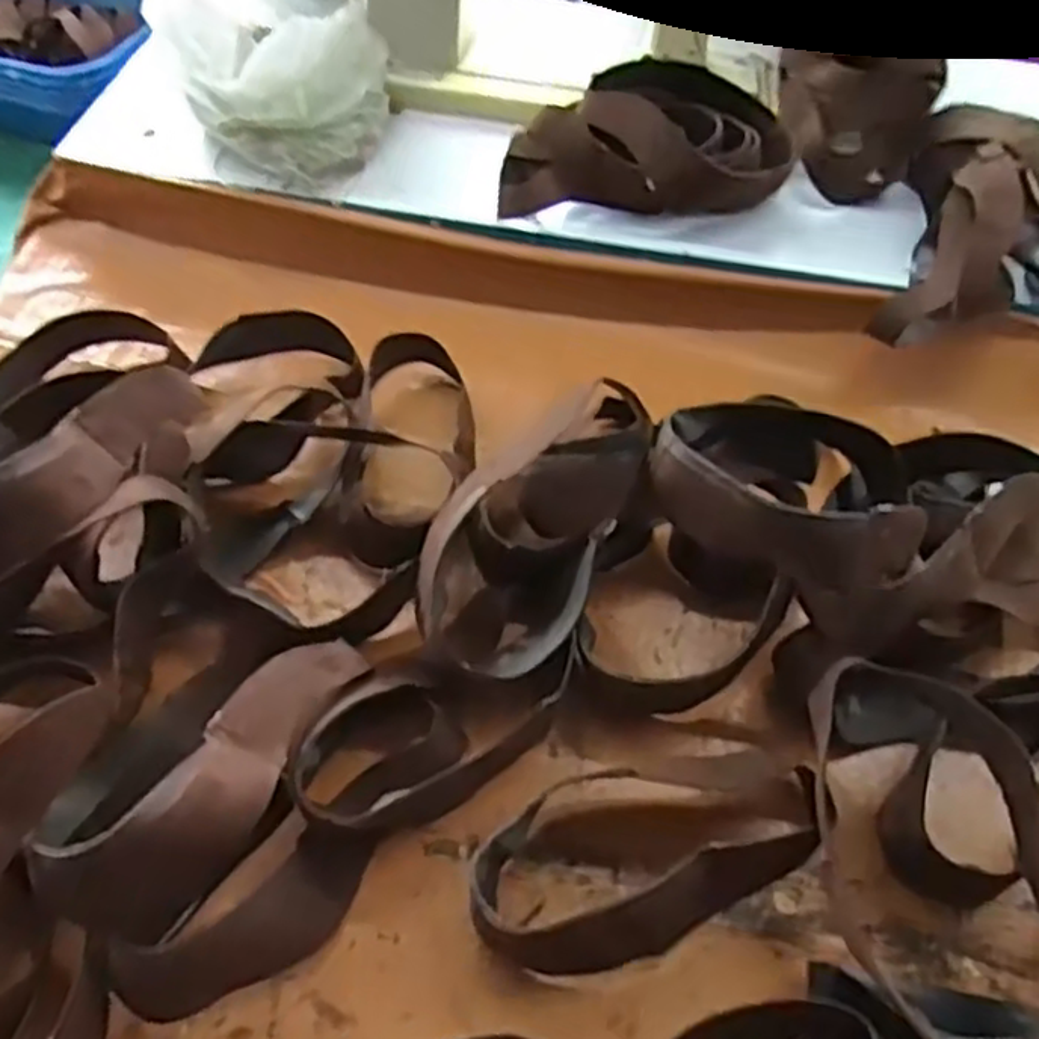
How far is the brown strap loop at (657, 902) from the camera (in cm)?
64.2
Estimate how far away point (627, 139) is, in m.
0.935
